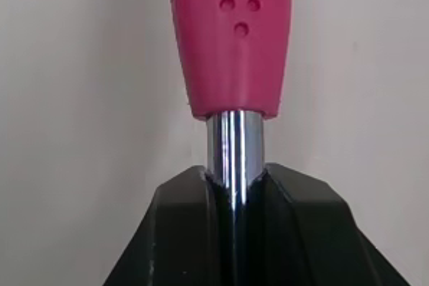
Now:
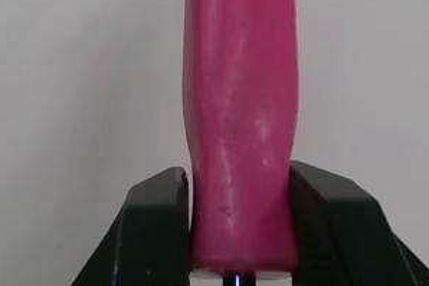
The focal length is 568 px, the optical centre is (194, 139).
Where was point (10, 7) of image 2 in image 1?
out of view
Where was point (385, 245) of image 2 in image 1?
on the gripper
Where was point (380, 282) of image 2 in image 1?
on the gripper
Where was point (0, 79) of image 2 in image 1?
out of view
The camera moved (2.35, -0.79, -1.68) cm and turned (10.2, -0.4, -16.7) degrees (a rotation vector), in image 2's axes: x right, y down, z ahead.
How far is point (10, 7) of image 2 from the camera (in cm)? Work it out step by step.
In image 1: out of view, so can't triangulate
Depth ≈ 17.9 cm
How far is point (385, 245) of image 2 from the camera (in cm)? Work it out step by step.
In image 1: it moves with the camera, so can't triangulate
Depth ≈ 6.9 cm
